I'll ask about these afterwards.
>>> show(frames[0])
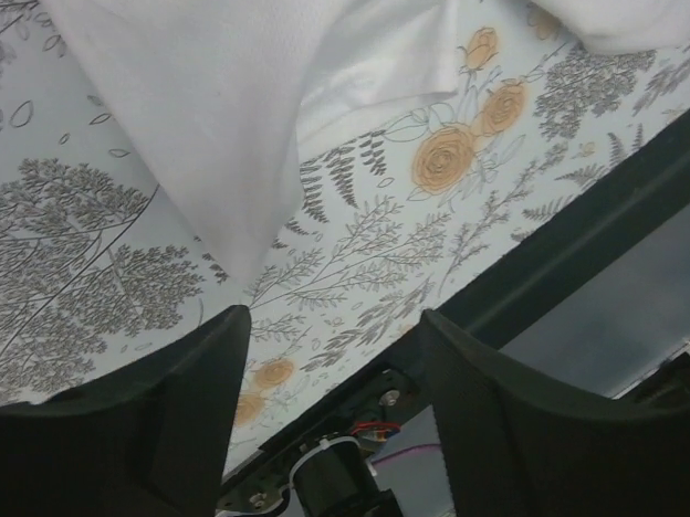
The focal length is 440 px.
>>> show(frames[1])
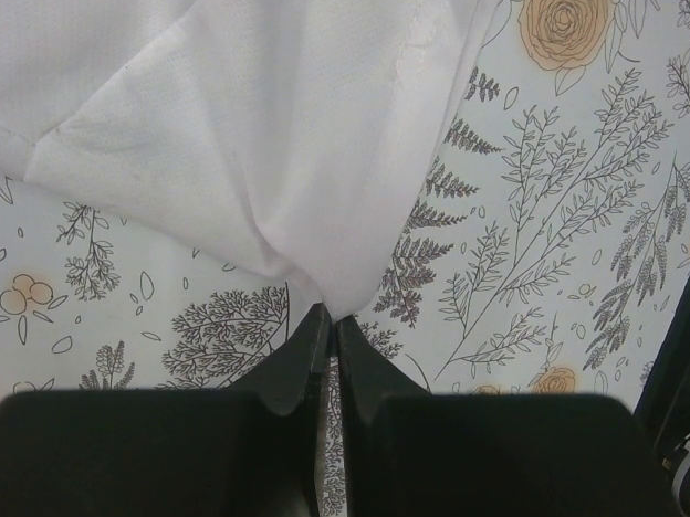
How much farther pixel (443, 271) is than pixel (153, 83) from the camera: 51 millimetres.
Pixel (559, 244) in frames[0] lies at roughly 342 millimetres from the camera.
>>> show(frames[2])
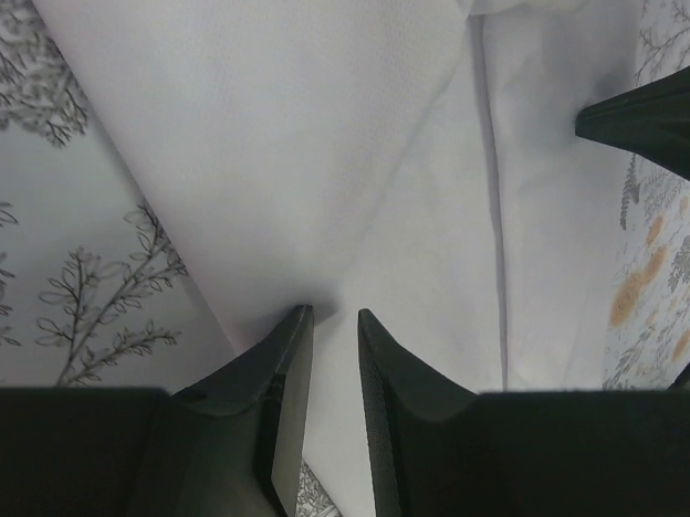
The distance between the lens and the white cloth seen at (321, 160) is 133 millimetres.
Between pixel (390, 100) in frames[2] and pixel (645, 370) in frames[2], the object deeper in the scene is pixel (645, 370) in frames[2].
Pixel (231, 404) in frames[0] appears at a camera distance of 128 millimetres.
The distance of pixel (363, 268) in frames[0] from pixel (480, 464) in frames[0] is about 184 millimetres.
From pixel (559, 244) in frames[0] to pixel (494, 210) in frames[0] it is 93 millimetres.
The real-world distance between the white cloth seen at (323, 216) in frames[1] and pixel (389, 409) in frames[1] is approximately 132 millimetres.
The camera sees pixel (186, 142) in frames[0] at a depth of 165 millimetres.
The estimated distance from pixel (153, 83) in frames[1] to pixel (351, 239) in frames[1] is 85 millimetres.
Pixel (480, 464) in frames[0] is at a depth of 86 millimetres.
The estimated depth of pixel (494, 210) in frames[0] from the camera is 284 millimetres.
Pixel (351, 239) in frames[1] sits 165 millimetres from the camera.
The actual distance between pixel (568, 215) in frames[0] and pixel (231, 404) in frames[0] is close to 288 millimetres.
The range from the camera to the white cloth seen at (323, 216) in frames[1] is 161 millimetres.
